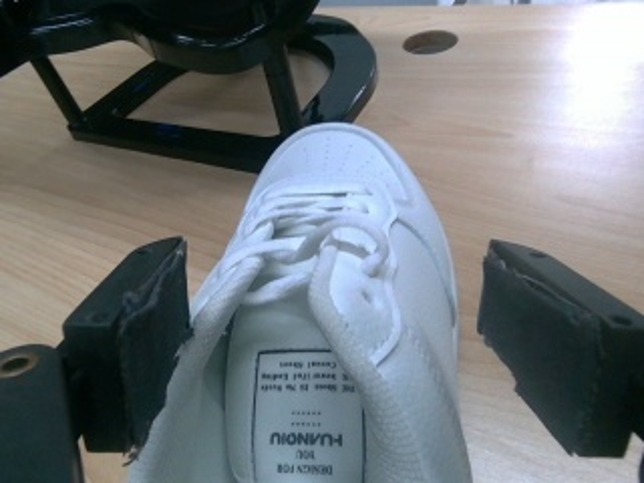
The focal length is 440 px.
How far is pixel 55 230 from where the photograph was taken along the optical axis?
31.6cm

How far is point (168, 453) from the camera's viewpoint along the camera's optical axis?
0.090 metres

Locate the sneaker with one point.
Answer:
(325, 333)

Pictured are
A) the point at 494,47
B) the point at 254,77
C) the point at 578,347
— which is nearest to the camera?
the point at 578,347

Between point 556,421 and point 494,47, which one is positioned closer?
point 556,421

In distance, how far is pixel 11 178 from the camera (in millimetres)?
381

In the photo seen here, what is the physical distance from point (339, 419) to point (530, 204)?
20.2cm

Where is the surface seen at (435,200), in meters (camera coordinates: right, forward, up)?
(0.069, 0.271, 0.025)

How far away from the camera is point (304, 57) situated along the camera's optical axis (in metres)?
0.432

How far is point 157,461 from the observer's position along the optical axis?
0.286 feet

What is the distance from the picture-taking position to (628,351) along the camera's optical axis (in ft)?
0.222

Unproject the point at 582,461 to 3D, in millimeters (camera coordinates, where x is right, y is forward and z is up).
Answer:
(97, 168, -82)

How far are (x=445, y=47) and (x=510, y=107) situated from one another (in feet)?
0.373

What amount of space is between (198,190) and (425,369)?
0.265m

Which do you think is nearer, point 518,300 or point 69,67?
point 518,300

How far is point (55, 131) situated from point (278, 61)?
30.2 centimetres

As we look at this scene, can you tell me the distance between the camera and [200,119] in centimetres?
39.0

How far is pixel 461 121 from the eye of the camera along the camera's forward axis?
1.054ft
